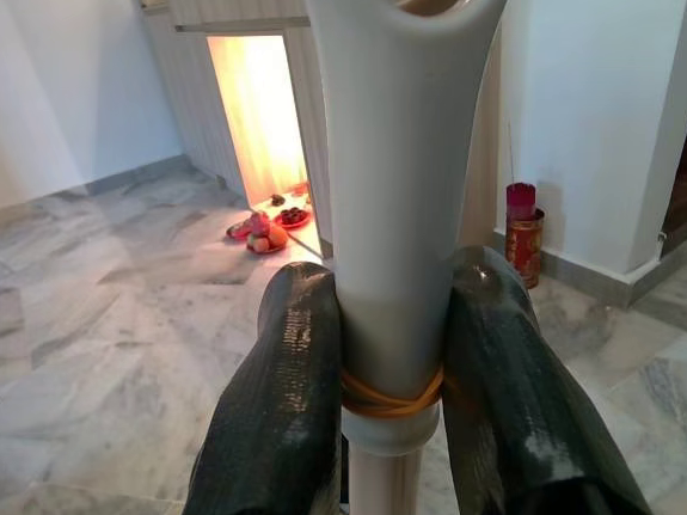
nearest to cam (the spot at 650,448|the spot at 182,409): the spot at 650,448
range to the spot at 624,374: 108 cm
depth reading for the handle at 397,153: 7 cm
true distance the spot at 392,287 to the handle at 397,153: 2 cm
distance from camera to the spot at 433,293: 8 cm
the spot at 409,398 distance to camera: 9 cm
